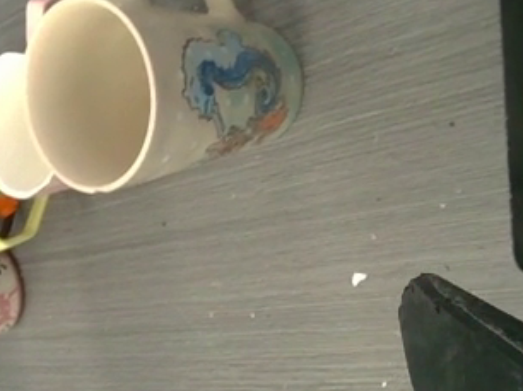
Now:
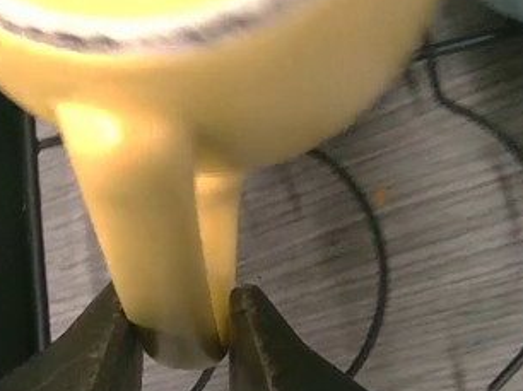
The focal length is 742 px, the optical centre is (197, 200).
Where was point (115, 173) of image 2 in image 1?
moved
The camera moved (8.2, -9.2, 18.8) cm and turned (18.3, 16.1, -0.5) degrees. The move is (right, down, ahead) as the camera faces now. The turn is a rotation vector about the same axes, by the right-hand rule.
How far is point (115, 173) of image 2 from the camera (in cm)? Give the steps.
In image 1: it moved, so can't triangulate
Depth: about 8.6 cm
